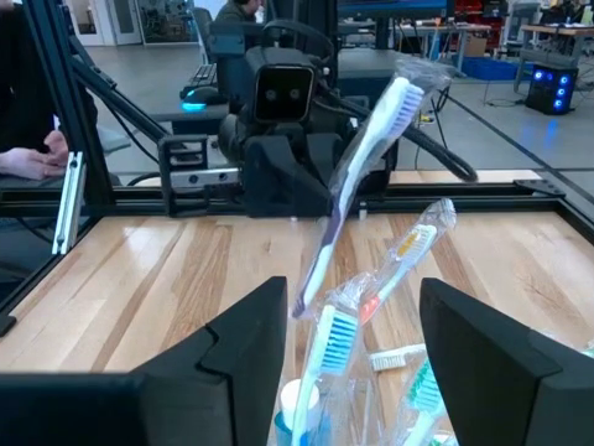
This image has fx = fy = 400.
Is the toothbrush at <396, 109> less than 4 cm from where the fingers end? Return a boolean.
False
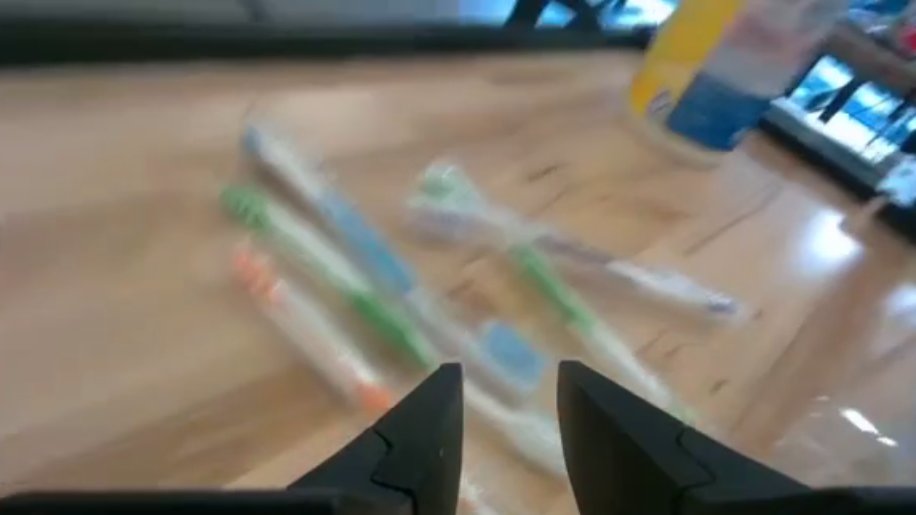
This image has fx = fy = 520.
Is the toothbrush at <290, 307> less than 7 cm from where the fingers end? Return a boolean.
False
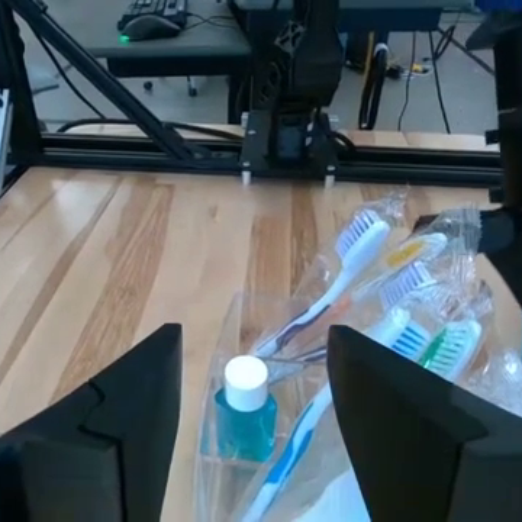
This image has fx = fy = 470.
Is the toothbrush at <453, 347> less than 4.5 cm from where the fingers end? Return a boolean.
False
